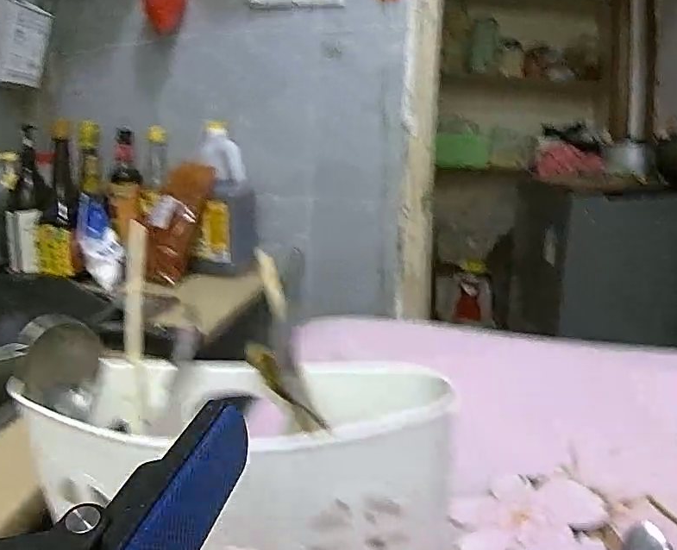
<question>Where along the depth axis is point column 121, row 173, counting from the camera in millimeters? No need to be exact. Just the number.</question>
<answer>906</answer>
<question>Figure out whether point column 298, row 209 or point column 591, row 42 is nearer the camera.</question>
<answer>point column 298, row 209</answer>
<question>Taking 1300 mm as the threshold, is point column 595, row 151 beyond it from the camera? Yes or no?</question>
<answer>yes</answer>
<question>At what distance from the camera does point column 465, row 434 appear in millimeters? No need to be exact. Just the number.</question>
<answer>388</answer>
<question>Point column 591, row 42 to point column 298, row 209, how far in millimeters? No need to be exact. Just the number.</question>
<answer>1745</answer>
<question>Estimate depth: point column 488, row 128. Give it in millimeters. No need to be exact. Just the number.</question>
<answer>2089</answer>
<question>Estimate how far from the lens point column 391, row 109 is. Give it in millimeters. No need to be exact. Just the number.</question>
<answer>864</answer>
